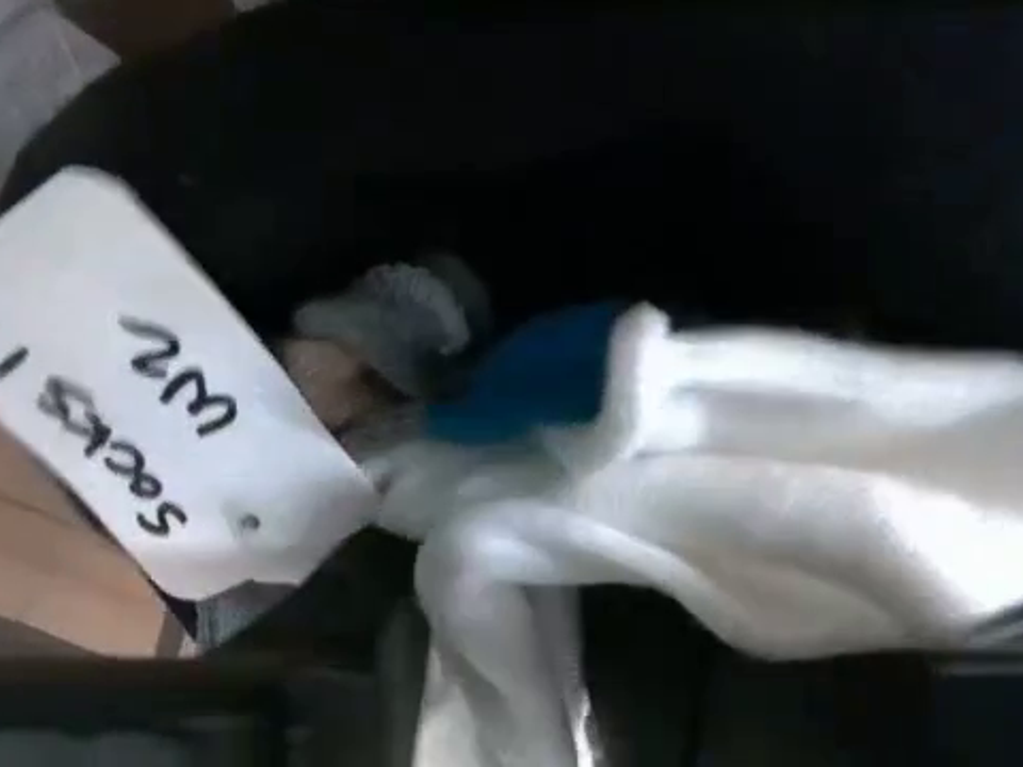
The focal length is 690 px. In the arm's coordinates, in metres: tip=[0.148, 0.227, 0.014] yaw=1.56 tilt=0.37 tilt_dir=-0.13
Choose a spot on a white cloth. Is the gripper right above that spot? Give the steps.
White cloth: pixel (838, 488)
Where the gripper would land: (505, 502)
Offset right in the picture: about 0.029 m
Offset up in the picture: about 0.036 m
Picture right, in the arm's axes = (cos(yaw), sin(yaw)) = (cos(1.56), sin(1.56)) = (0.011, 1.000)
Picture up, in the arm's axes = (-sin(yaw), cos(yaw)) = (-1.000, 0.011)
Move = offset right * picture right + offset up * picture up = 0.029 * (0.011, 1.000) + 0.036 * (-1.000, 0.011) = (-0.036, 0.029) m
Goal = tip + move = (0.148, 0.227) + (-0.036, 0.029) = (0.112, 0.256) m
Length of the move = sqrt((-0.036)^2 + 0.029^2) = 0.046 m
Lined up (within 0.02 m)? 0.046 >= 0.02, so no
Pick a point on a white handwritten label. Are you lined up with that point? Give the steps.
White handwritten label: pixel (71, 322)
Where the gripper would land: (505, 502)
Offset right in the picture: about -0.047 m
Offset up in the picture: about 0.043 m
Picture right, in the arm's axes = (cos(yaw), sin(yaw)) = (cos(1.56), sin(1.56)) = (0.011, 1.000)
Picture up, in the arm's axes = (-sin(yaw), cos(yaw)) = (-1.000, 0.011)
Move = offset right * picture right + offset up * picture up = -0.047 * (0.011, 1.000) + 0.043 * (-1.000, 0.011) = (-0.044, -0.047) m
Goal = tip + move = (0.148, 0.227) + (-0.044, -0.047) = (0.104, 0.180) m
Length of the move = sqrt((-0.044)^2 + (-0.047)^2) = 0.064 m
Lined up (within 0.02 m)? 0.064 >= 0.02, so no
